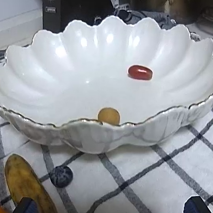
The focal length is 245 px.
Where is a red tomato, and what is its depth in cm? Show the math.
Position in the image: (140, 72)
Endpoints: (128, 70), (152, 74)
Span in the image = √((152 - 128)² + (74 - 70)²) = 24 px
Actual span ≈ 3.5 cm
Distance from the camera = focal length × actual span / span in the image = 245 × 3.5 / 24 = 35.7 cm
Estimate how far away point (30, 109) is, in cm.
28.8
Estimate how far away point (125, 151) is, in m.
0.25
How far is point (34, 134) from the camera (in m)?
0.21
